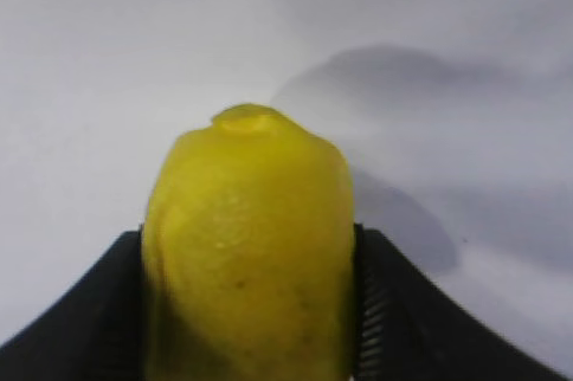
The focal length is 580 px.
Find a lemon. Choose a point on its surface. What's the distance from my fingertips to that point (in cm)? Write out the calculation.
Where the fingertips would meet: pixel (248, 268), depth ≈ 12.1 cm
Lemon: pixel (249, 226), depth ≈ 9.3 cm
Forward = object depth - fingertip depth = 9.3 - 12.1 = -2.8 cm
Right of the fingertips ≈ 0.0 cm
Down from the fingertips ≈ -1.3 cm
Straight-line distance = √(forward² + right² + down²) = √((-2.8)² + 0.0² + (-1.3)²) = 3.1 cm
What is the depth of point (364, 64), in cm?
14.1
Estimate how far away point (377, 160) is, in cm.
14.8
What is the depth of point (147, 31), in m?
0.142
